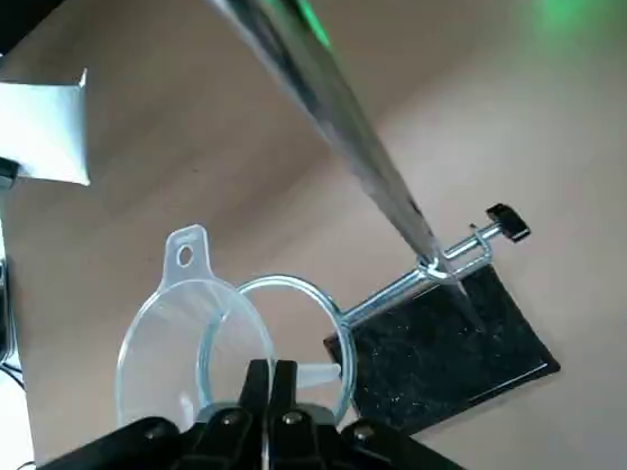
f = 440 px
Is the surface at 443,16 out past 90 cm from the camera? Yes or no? no
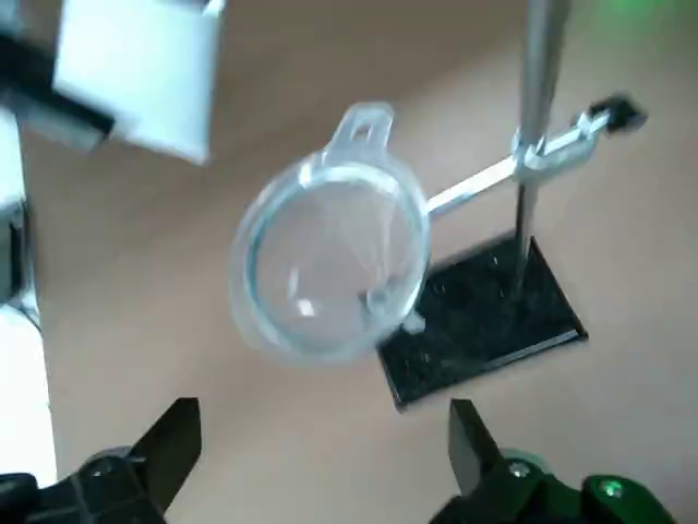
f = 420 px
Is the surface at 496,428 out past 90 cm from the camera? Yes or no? no
